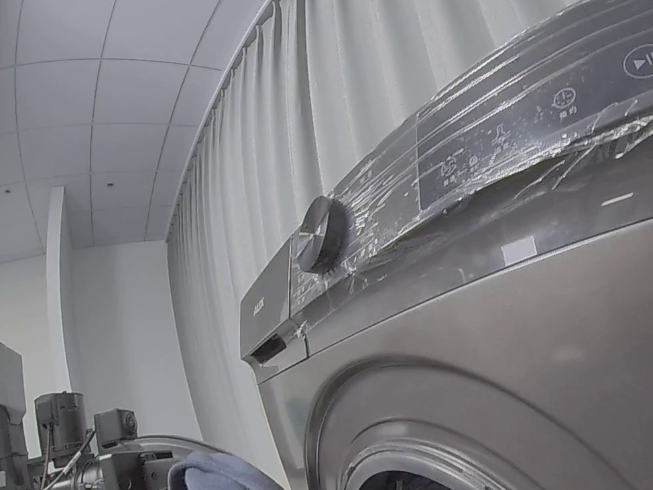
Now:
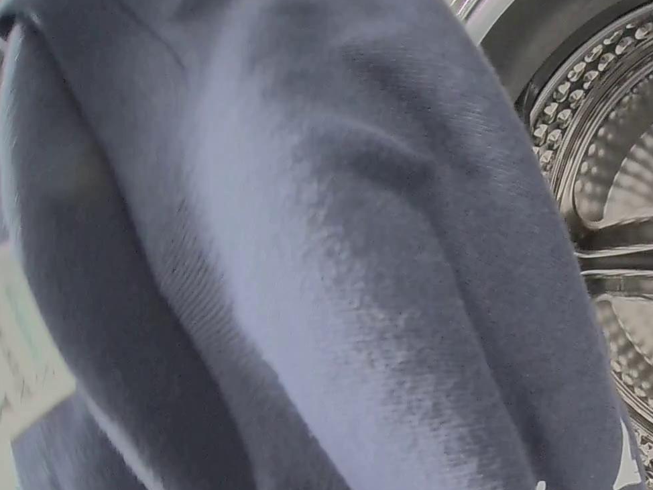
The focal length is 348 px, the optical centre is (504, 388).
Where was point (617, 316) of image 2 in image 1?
hidden
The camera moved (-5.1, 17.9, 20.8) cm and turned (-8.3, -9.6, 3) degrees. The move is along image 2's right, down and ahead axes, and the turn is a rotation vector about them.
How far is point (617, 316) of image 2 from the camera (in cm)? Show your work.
Match in image 1: hidden, so can't triangulate
Depth ≈ 44.0 cm
